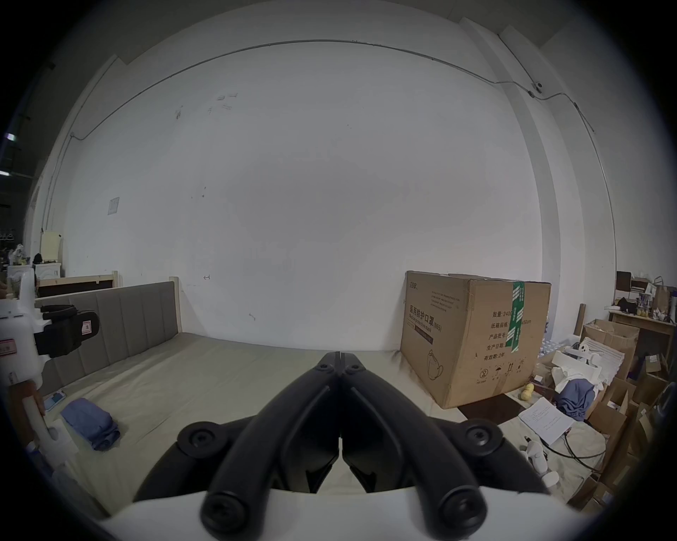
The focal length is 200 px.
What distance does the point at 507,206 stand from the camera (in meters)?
1.15

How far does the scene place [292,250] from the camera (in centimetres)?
113.3

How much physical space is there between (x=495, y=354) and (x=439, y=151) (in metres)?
1.28

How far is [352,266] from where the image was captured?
114.7 centimetres

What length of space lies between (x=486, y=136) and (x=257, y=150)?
1.79 m

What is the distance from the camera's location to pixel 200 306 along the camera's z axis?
3.670ft

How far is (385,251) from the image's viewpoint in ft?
3.77

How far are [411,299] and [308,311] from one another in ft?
1.95

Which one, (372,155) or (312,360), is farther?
(372,155)

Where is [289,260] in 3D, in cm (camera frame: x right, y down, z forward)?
(-28.2, -5.9, 113.4)

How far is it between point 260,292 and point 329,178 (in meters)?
0.80

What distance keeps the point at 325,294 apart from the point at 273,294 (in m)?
0.31

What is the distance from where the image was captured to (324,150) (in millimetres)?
1111

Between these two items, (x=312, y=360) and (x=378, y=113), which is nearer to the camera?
(x=312, y=360)

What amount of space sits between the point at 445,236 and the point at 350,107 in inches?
43.49

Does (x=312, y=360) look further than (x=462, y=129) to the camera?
No

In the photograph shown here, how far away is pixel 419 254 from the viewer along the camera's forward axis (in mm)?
1154

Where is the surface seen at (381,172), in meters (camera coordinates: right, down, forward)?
(0.265, -0.610, 1.124)

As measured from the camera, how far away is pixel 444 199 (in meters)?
1.14

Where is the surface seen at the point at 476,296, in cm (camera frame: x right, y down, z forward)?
(44.9, 8.2, 54.8)

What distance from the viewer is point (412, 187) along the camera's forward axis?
3.713 ft
